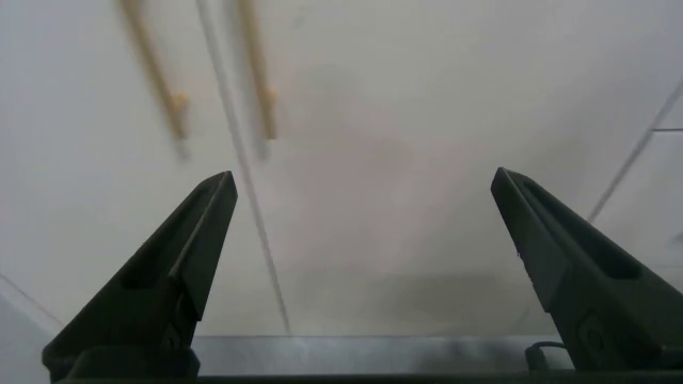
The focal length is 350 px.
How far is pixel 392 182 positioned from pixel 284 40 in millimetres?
167

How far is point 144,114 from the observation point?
293 mm

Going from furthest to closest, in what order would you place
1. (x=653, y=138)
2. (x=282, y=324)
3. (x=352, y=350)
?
(x=352, y=350) → (x=282, y=324) → (x=653, y=138)

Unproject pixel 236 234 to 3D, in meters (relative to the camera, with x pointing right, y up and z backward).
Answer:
(-0.123, -0.045, -0.409)

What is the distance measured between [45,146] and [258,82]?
0.718 feet

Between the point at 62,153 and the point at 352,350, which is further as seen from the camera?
the point at 352,350

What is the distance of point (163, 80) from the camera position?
271mm

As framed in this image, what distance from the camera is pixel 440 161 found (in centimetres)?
32.5

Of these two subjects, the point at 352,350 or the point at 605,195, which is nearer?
the point at 605,195

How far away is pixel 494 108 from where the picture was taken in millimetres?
286

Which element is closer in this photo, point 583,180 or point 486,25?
point 486,25

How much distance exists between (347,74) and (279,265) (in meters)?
0.28

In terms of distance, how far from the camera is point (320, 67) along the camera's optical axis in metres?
0.26

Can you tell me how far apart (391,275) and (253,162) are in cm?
25.3

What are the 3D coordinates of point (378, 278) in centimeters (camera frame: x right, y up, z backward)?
(5.3, -11.4, -47.8)

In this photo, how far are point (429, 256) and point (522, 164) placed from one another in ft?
0.54

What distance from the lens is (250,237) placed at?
41.1 cm

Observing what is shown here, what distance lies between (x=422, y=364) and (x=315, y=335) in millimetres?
254

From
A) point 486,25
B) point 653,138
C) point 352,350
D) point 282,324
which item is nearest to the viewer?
point 486,25

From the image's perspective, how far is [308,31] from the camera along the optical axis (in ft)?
0.80

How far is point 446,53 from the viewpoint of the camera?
0.25 metres

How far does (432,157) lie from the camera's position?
0.32 metres

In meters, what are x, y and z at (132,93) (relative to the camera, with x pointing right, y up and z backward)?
(-0.169, 0.084, -0.279)
